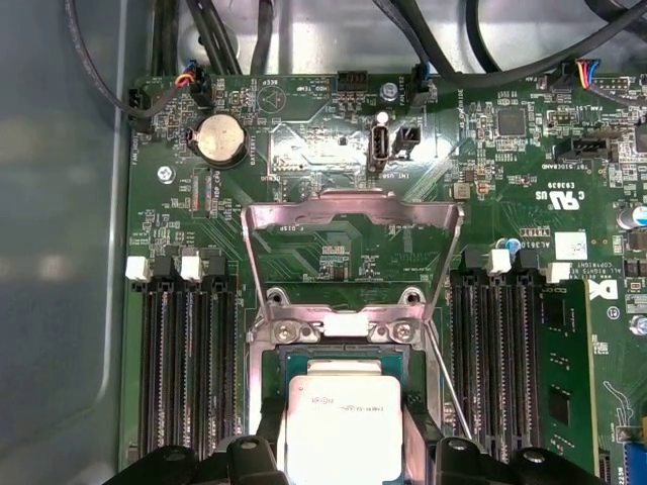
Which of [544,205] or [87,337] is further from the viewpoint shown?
[544,205]

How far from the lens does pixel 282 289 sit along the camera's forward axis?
164 millimetres

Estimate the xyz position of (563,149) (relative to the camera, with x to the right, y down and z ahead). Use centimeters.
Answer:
(9.9, -4.0, 16.3)

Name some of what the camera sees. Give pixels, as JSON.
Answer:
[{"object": "cpu cover", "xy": [353, 209]}]

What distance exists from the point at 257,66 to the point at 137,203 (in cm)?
8.4

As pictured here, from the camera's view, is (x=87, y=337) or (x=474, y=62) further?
(x=474, y=62)

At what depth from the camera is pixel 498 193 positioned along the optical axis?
167 mm

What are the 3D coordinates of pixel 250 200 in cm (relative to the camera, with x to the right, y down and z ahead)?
(-3.0, -1.9, 16.8)

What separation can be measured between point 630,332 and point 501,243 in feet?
0.207

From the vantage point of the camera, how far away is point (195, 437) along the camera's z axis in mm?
158

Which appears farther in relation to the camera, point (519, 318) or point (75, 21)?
point (519, 318)

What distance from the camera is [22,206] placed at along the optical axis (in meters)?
0.114

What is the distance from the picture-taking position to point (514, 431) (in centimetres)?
15.5

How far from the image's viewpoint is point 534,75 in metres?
0.167

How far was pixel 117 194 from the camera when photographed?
0.164 metres

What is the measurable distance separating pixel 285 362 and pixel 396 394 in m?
0.044

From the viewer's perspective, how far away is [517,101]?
17.1cm

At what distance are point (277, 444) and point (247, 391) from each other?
49 mm
